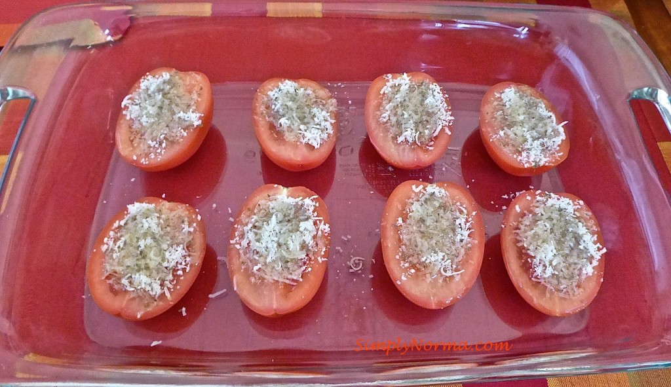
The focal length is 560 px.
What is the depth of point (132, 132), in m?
0.330
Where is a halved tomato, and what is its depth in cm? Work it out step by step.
Position in the image: (277, 289)
Opposite edges: (270, 315), (285, 188)
Size in pixels = sqrt((285 - 270)^2 + (315 - 188)^2) = 128 px
Real size: about 6.8 cm
Distance = focal length * real size / size in pixels = 560 * 6.8 / 128 = 29.8 cm
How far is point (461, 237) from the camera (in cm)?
30.3
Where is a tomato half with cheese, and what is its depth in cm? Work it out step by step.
Position in the image: (278, 249)
Opposite edges: (268, 315), (290, 187)
Size in pixels = sqrt((290 - 268)^2 + (315 - 187)^2) = 130 px
Real size: about 7.0 cm
Distance = focal length * real size / size in pixels = 560 * 7.0 / 130 = 30.2 cm
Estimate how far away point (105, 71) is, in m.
0.358
